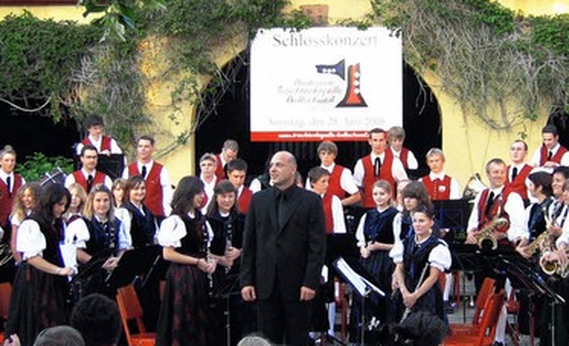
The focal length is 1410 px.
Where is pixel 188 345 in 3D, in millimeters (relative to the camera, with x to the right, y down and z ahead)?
(-828, 1484, 12200)

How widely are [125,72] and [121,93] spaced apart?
319 mm

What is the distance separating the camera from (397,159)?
54.4 ft

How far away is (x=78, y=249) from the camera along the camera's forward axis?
1253 centimetres

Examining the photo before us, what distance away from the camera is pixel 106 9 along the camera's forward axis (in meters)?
10.6

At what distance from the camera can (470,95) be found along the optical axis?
20277 millimetres

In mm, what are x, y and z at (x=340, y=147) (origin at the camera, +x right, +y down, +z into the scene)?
(881, -405, 21990)

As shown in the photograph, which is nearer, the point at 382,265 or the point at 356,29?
the point at 382,265

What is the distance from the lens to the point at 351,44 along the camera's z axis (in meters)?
20.1

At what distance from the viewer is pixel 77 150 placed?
54.9 ft

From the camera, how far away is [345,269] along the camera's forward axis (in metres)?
11.4

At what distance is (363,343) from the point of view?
1252cm

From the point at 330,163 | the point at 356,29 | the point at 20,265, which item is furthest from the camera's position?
the point at 356,29

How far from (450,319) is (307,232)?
4.81 meters

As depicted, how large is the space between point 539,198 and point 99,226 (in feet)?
14.4

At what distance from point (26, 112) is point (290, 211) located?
39.9 ft

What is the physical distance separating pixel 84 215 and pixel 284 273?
254 cm

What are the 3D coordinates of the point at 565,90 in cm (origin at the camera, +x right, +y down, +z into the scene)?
(400, -117, 2000)

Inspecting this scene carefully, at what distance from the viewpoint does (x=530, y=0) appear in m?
20.2

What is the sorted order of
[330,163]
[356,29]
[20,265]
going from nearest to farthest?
[20,265], [330,163], [356,29]

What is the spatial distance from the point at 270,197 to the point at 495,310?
2.40 metres

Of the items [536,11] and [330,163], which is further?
[536,11]

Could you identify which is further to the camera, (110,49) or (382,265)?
(110,49)
